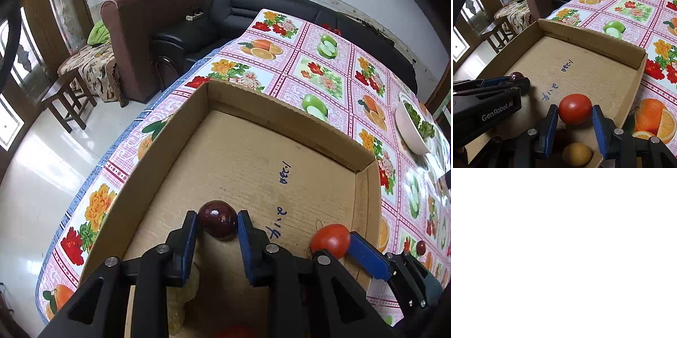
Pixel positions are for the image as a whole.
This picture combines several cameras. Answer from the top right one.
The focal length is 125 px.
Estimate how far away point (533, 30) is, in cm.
22.2
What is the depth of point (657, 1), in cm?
24.0
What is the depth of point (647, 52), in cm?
17.6
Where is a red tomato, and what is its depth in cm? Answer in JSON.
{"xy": [575, 109], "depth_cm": 11.4}
